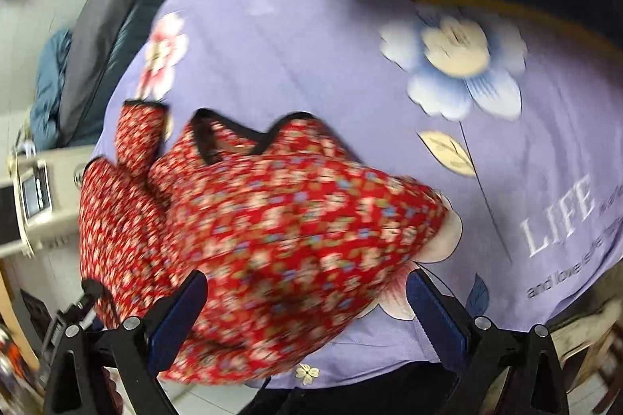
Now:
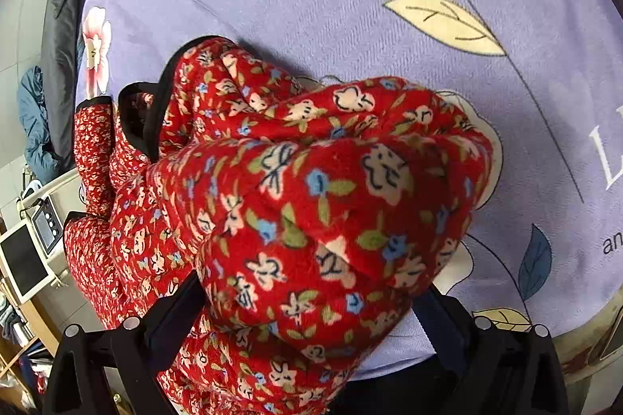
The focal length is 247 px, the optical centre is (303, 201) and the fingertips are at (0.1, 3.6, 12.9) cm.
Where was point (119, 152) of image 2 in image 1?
[177, 161]
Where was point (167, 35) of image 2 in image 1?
[251, 84]
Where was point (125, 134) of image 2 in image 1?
[199, 151]
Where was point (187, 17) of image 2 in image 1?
[276, 80]
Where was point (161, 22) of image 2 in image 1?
[247, 68]
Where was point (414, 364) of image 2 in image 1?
[387, 372]
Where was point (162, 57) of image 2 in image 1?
[241, 101]
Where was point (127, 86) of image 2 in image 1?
[199, 108]
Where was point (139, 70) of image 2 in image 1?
[210, 97]
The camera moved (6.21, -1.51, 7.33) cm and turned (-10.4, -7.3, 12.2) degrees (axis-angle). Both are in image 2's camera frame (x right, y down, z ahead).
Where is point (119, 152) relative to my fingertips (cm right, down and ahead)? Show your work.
Match in image 1: (177, 161)
Lens distortion: too large to triangulate
Depth: about 21.5 cm
Right of the camera: about -20.5 cm
Down from the camera: about -5.5 cm
From the fingertips = (right, down, depth) - fingertips = (-20.5, -5.5, 21.5) - (0.1, 3.6, 12.9) = (-20.6, -9.1, 8.6) cm
Between the fingers? no
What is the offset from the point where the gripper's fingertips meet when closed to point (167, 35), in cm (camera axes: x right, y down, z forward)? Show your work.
Match in image 1: (251, 84)
Lens distortion: too large to triangulate
Depth: about 15.4 cm
Right of the camera: about -11.9 cm
Down from the camera: about -14.6 cm
From the fingertips = (right, down, depth) - fingertips = (-11.9, -14.6, 15.4) - (0.1, 3.6, 12.9) = (-12.0, -18.2, 2.5) cm
Between the fingers? no
